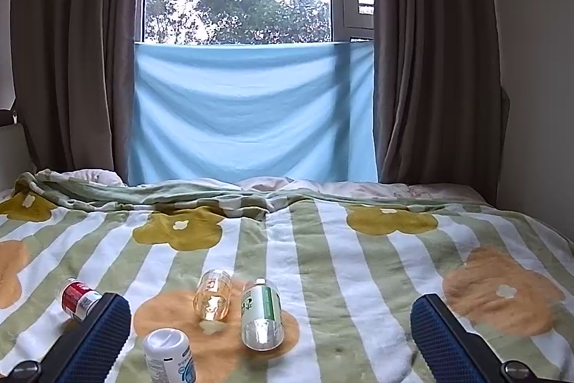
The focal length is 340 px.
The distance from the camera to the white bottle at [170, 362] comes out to 14.4 inches.
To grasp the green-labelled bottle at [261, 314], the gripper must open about 2.3 inches.
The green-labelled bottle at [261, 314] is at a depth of 18.0 inches.
